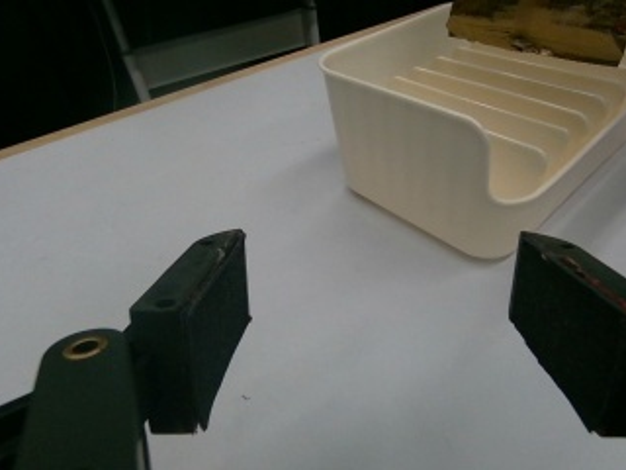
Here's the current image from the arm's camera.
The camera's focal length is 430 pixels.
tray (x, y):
(415,155)
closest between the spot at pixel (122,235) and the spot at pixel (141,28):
the spot at pixel (122,235)
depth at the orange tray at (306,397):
orange tray not visible
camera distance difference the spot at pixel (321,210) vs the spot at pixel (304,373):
0.090 meters
